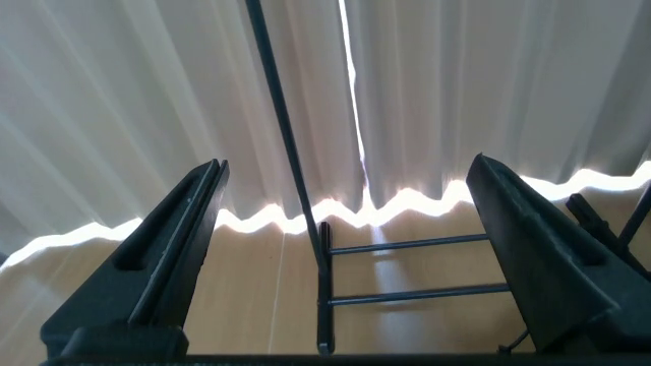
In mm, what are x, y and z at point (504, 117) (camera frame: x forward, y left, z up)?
(869, -480, 169)

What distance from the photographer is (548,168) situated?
0.985 meters

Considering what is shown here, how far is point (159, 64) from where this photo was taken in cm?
83.2

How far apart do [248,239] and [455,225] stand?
66.5 centimetres

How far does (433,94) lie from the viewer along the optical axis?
2.712ft

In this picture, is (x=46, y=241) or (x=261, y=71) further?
(x=46, y=241)

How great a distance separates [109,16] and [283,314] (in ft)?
2.774

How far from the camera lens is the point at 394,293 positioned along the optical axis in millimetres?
877

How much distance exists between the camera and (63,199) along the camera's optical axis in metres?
1.153

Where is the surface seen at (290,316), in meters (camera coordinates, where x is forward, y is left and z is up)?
(0.909, 0.082, -0.367)

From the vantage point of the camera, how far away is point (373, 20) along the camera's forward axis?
725mm

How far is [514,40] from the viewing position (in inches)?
29.02

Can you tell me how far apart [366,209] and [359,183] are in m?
0.114

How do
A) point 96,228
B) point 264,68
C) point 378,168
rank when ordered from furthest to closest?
point 96,228 → point 378,168 → point 264,68

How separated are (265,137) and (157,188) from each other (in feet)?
1.440

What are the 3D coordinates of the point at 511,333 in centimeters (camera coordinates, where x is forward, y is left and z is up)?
(75.9, -43.9, -35.1)

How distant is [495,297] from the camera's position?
0.822m

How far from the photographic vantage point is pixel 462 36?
74.7cm

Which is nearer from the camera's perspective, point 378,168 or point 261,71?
point 261,71

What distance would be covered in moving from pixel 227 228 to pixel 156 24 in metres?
0.687

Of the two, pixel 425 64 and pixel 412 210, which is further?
pixel 412 210

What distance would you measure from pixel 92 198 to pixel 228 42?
78.0 centimetres

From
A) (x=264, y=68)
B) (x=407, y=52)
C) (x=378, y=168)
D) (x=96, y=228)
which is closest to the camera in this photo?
(x=264, y=68)
